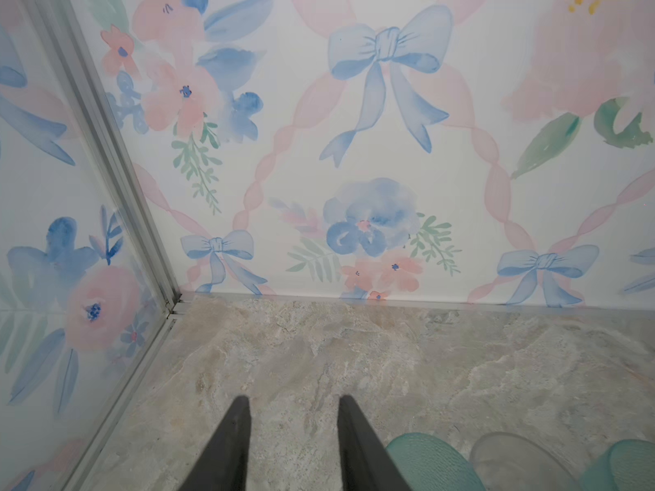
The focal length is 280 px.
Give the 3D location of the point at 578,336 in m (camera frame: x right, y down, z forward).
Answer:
(0.388, 0.134, 0.479)

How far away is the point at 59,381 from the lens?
0.329 m

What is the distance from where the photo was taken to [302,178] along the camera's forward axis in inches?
17.24

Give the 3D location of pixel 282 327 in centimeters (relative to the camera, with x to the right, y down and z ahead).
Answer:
(-8.2, 13.5, 47.7)

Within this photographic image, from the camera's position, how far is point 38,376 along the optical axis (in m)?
0.302

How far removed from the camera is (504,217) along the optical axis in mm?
470

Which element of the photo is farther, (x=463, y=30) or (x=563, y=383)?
(x=563, y=383)

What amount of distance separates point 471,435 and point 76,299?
1.807 feet

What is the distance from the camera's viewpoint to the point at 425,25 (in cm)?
34.5

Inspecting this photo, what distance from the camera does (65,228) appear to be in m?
0.339

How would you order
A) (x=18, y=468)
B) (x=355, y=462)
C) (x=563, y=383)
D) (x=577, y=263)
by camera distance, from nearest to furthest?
(x=355, y=462) < (x=18, y=468) < (x=563, y=383) < (x=577, y=263)

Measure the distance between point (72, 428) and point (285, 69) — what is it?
0.547m

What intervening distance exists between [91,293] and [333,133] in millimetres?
424

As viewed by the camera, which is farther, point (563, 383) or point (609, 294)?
point (609, 294)

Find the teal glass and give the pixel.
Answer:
[433,463]

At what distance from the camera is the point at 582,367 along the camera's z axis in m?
0.437

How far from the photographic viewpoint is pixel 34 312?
0.979 ft

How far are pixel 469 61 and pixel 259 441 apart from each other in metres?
0.509
